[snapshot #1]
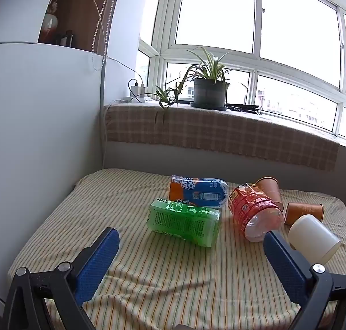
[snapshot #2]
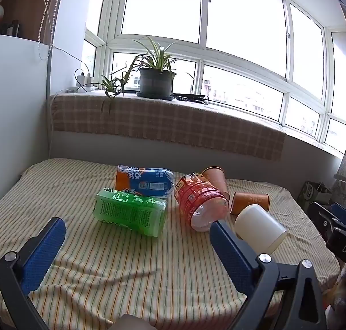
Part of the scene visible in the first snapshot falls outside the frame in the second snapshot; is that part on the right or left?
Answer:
Left.
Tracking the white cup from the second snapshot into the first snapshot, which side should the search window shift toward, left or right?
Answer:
Right.
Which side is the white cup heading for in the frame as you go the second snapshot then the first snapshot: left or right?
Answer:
Right.
